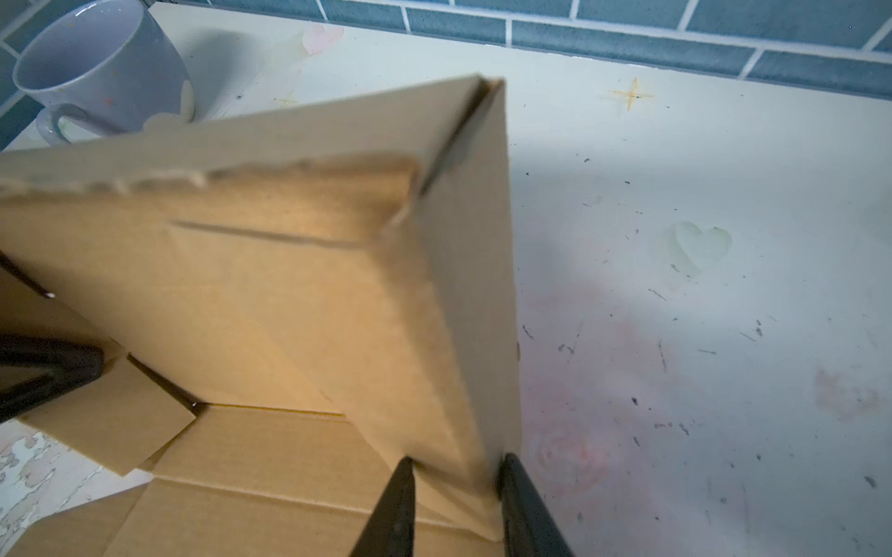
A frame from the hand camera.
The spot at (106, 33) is 6.3 centimetres above the work surface.
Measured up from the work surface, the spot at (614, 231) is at 0.0 centimetres.
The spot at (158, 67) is 5.2 centimetres above the work surface.
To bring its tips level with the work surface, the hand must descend 9.9 centimetres.
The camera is 20.5 centimetres above the work surface.
